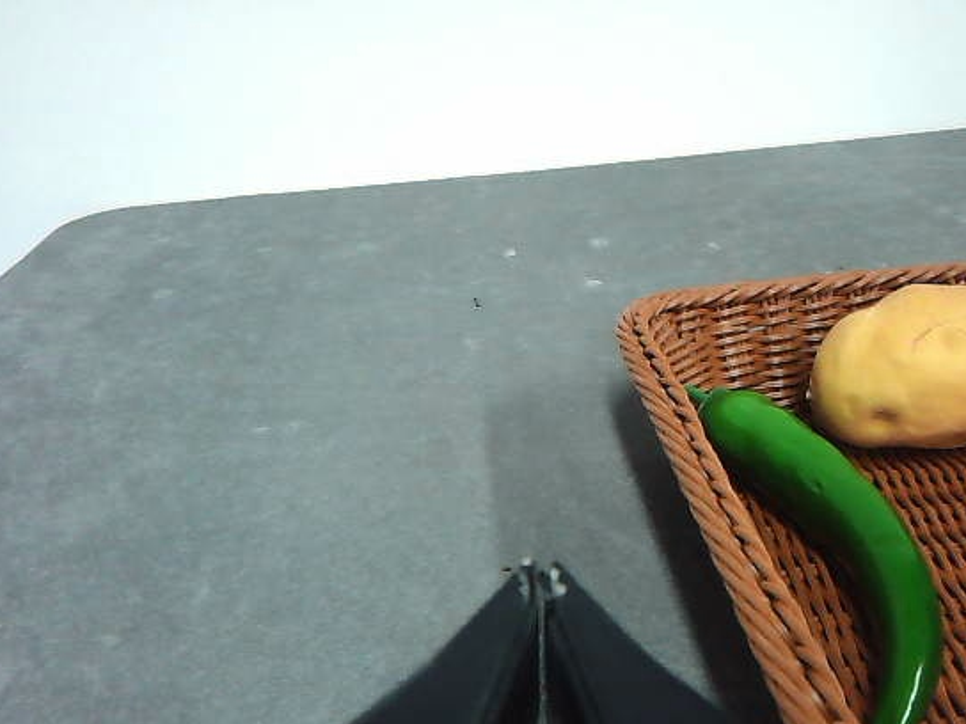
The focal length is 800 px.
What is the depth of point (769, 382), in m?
0.362
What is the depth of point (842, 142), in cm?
71.8
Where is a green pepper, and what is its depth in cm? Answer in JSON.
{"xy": [840, 515], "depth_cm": 26.2}
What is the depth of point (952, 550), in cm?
28.0
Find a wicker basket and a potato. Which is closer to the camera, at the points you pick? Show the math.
Wicker basket: pixel (741, 535), depth: about 22.5 cm
Potato: pixel (931, 364), depth: about 29.2 cm
Compare the depths: 22.5 < 29.2
Closer to the camera: wicker basket
